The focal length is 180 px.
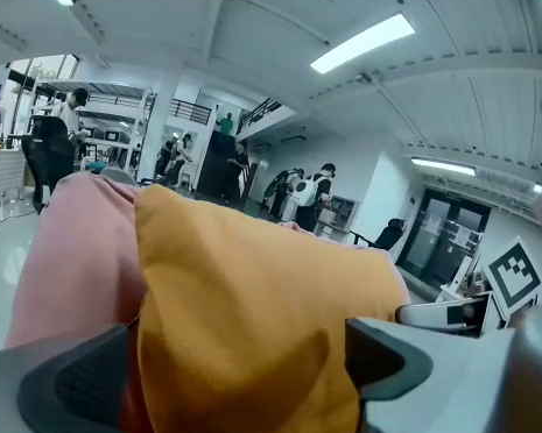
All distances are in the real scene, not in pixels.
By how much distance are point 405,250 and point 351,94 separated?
4.32 m

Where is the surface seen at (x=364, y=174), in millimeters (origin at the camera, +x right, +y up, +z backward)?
(1853, 867, -3397)

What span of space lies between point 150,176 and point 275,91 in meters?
2.63

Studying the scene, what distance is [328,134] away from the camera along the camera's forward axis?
14.453ft

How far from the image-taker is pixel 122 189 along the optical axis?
15.1cm

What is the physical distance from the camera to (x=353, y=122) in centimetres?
340.2

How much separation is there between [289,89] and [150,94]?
237.2 centimetres

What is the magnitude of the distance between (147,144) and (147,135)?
0.487 feet

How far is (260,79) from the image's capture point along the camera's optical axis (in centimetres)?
278.6

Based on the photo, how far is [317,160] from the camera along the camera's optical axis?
4.55 metres

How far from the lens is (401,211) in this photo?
3970 mm

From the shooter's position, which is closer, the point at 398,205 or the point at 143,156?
the point at 143,156

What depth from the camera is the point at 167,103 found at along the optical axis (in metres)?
2.26

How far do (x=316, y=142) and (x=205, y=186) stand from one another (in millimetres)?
3301

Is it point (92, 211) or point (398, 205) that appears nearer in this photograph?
point (92, 211)

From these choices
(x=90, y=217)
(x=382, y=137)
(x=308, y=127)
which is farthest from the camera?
(x=308, y=127)

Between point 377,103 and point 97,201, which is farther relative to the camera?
point 377,103

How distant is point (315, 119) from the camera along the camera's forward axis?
3.61 m

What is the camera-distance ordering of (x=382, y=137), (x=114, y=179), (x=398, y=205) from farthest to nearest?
(x=398, y=205) → (x=382, y=137) → (x=114, y=179)

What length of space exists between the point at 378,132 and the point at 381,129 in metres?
0.08

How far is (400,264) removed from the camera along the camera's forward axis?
14.726 ft

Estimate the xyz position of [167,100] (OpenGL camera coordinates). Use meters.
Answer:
(-1.522, 1.883, -2.252)

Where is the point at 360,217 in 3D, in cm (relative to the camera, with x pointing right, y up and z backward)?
(175.4, 2.0, -335.6)
